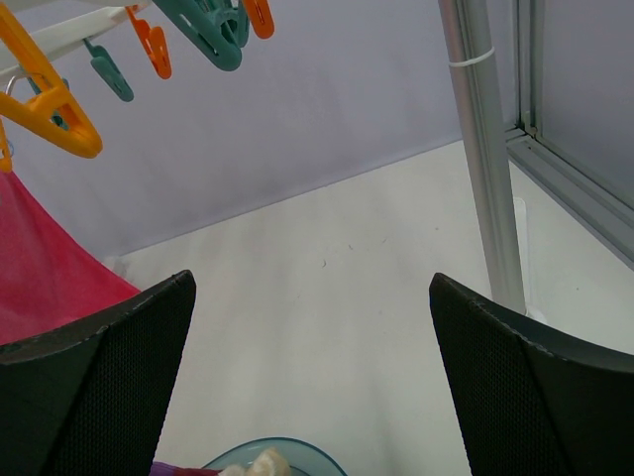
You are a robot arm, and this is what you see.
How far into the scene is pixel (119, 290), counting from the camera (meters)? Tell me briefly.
Pixel (119, 290) sits about 0.583 m away.
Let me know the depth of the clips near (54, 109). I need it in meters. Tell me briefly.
The clips near (54, 109) sits about 0.153 m away.
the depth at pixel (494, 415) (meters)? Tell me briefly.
Depth: 0.097 m.
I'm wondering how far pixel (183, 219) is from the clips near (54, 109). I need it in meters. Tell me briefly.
The distance is about 0.585 m.
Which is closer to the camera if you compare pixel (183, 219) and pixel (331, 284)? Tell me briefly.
pixel (331, 284)
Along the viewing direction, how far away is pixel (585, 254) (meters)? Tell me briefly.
Pixel (585, 254) sits about 0.388 m away.
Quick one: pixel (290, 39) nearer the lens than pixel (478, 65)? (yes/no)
No.
